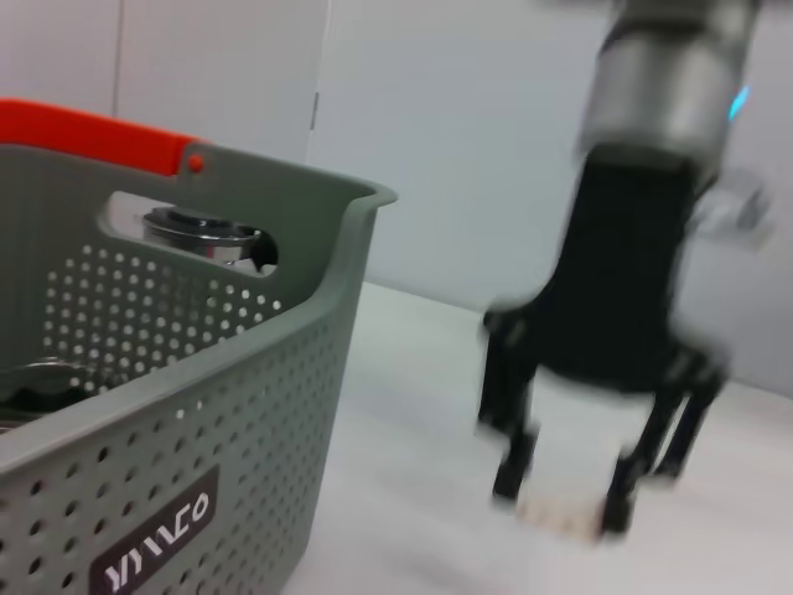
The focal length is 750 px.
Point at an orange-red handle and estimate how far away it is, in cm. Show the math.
Position in the image: (29, 123)
Edge pixels: (90, 158), (99, 115)
Apparent size = √((99 - 90)² + (158 - 115)²) = 44 px
Real size ≈ 2.3 cm
Distance = focal length × real size / apparent size = 750 × 2.3 / 44 = 39.2 cm
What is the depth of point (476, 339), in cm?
78.2
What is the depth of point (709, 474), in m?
0.571
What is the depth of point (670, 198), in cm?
33.1
